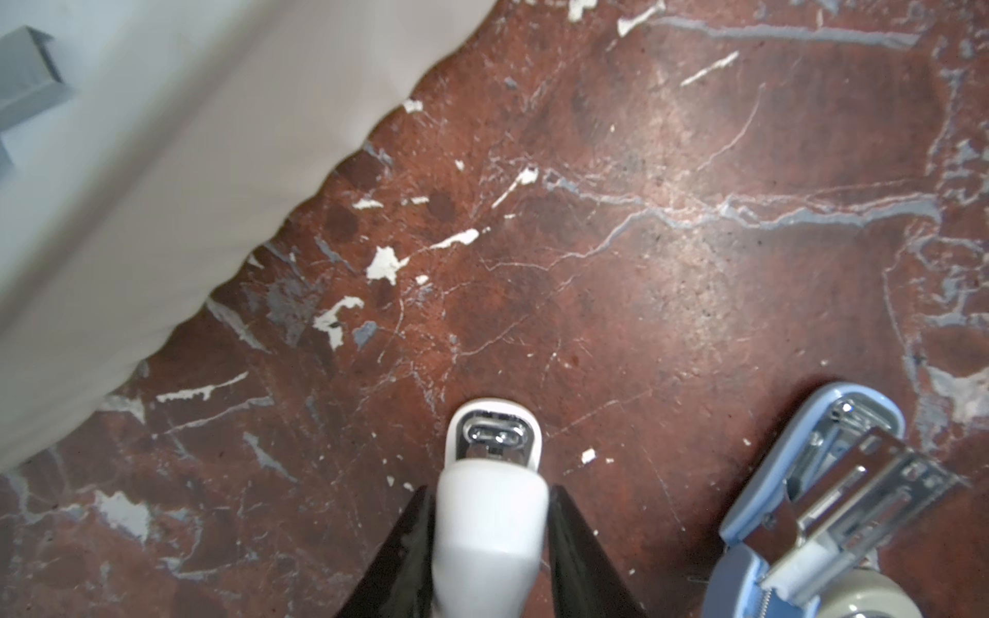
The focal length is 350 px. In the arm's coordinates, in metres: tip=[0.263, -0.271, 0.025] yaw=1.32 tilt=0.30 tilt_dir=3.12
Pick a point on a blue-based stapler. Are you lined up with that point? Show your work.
Blue-based stapler: pixel (842, 483)
Spot straight below the gripper: (490, 508)
Offset right in the picture: about 0.092 m
Offset up in the picture: about 0.008 m
Picture right, in the arm's axes = (cos(yaw), sin(yaw)) = (cos(1.32), sin(1.32)) = (0.248, 0.969)
Picture up, in the arm's axes = (-sin(yaw), cos(yaw)) = (-0.969, 0.248)
Move = offset right * picture right + offset up * picture up = 0.092 * (0.248, 0.969) + 0.008 * (-0.969, 0.248) = (0.015, 0.091) m
Target = tip + move = (0.263, -0.271) + (0.015, 0.091) = (0.278, -0.180) m
Distance to move = sqrt(0.015^2 + 0.091^2) = 0.092 m
Lined up (within 0.02 m)? 0.092 >= 0.02, so no
